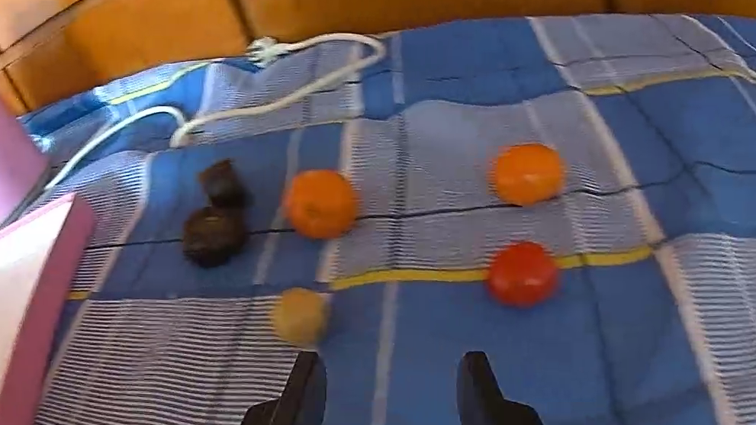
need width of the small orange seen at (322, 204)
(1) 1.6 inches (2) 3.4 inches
1
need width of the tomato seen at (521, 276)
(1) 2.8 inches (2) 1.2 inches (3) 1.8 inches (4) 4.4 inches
2
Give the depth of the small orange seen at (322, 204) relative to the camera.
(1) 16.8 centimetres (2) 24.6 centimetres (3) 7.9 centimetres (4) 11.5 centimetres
2
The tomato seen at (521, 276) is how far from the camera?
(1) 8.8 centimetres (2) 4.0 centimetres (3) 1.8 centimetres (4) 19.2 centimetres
4
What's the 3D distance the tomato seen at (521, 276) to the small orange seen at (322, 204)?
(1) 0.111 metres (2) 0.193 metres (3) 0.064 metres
1
